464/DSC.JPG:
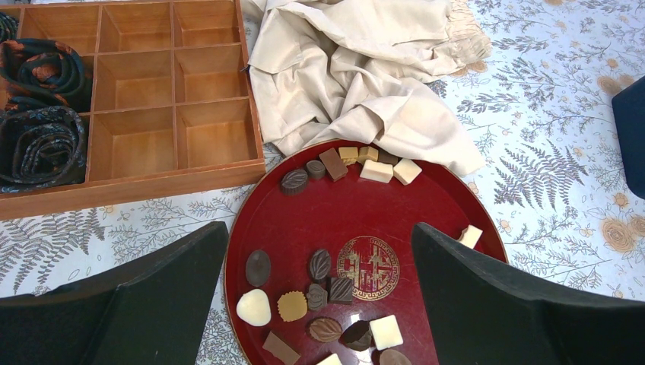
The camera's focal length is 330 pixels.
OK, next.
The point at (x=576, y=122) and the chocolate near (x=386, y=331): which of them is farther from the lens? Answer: point at (x=576, y=122)
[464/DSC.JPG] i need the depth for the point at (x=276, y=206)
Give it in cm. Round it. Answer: 37
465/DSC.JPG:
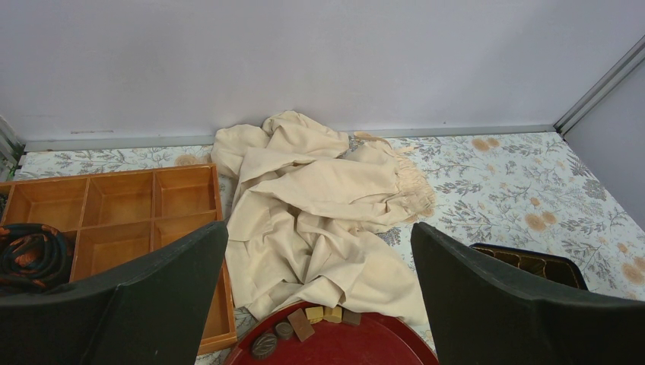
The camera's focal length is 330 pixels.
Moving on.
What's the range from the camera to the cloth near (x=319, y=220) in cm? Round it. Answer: 49
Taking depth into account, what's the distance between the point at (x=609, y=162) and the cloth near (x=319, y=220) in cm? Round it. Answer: 74
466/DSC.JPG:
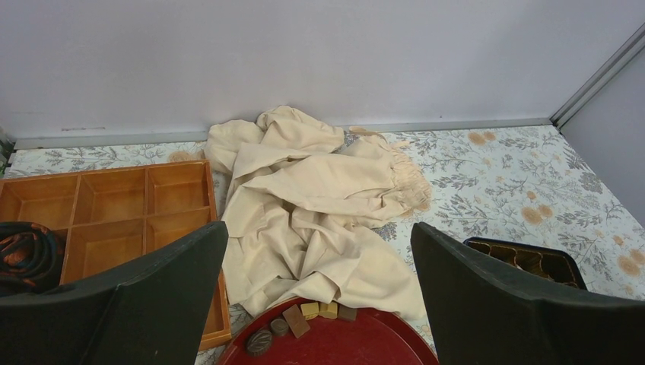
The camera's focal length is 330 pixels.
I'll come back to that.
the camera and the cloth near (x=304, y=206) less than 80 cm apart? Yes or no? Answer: yes
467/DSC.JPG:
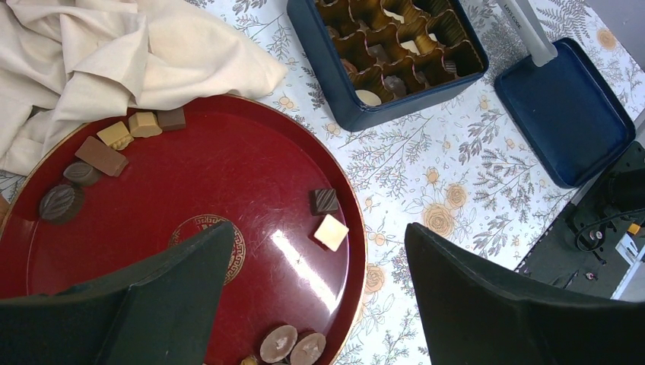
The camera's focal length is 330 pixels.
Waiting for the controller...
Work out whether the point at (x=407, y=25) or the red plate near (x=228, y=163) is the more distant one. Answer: point at (x=407, y=25)
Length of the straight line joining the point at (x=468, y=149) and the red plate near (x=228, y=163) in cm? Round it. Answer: 29
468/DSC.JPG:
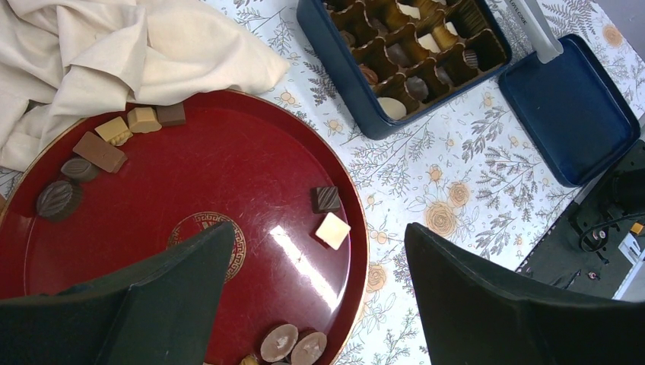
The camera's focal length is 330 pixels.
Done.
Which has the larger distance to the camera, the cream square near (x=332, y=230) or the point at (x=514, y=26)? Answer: point at (x=514, y=26)
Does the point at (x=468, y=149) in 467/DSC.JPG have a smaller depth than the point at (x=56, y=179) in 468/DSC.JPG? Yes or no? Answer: no
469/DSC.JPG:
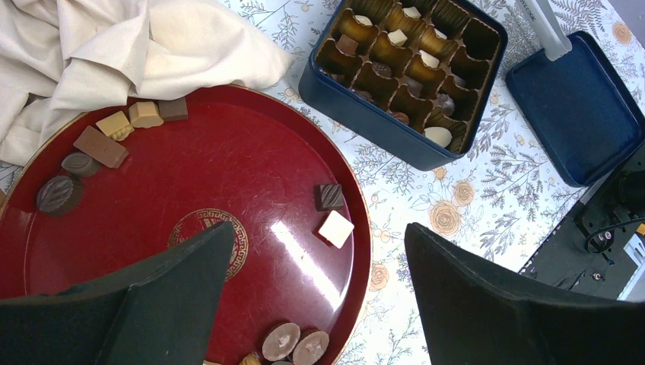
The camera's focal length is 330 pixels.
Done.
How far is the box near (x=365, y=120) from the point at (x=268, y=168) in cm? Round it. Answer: 11
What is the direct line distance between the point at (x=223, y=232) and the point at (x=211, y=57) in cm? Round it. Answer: 22
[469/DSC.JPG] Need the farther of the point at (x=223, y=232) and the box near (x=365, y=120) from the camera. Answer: box near (x=365, y=120)
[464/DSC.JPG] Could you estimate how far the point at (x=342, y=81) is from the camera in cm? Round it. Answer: 42
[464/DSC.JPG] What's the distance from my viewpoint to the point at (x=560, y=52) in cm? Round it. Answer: 54
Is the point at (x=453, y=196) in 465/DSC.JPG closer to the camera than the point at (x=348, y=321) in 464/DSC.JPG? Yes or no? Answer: no
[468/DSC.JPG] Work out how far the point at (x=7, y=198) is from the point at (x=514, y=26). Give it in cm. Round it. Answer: 62
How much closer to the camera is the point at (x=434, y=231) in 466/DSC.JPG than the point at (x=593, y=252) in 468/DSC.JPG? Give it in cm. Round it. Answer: 29
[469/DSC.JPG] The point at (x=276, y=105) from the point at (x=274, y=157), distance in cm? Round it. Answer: 5
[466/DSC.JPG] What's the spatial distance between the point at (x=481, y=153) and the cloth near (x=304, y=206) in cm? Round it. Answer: 45
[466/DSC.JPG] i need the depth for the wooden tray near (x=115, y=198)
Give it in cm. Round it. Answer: 48
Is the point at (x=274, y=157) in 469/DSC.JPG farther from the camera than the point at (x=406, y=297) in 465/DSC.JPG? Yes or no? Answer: no
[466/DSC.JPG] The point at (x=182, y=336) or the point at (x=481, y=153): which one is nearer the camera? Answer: point at (x=182, y=336)
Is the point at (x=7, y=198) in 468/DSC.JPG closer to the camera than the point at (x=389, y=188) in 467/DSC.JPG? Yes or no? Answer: yes
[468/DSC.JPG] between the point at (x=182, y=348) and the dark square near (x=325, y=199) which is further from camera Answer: dark square near (x=325, y=199)
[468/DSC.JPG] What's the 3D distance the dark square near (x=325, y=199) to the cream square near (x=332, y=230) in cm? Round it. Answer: 3
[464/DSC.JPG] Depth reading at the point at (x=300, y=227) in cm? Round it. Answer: 36
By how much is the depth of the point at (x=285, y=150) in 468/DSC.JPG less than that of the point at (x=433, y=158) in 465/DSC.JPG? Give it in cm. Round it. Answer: 33
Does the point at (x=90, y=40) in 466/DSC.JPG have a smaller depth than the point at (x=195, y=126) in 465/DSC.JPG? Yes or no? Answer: yes
